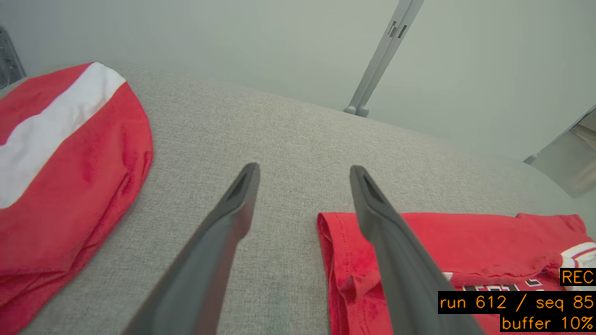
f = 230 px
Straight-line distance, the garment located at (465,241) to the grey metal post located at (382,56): 56 centimeters.
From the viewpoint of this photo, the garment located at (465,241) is 23 centimeters away.
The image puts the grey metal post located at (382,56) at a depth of 64 centimeters.
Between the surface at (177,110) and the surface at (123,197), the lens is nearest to the surface at (123,197).
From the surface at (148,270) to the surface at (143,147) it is 11 centimeters.
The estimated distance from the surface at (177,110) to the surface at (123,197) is 14 centimeters.
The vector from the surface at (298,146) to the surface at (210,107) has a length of 13 centimeters.
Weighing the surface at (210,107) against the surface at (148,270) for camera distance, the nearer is the surface at (148,270).
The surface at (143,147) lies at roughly 21 centimeters from the camera.
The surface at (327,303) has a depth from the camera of 17 centimeters.
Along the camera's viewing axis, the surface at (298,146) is 28 centimeters out.
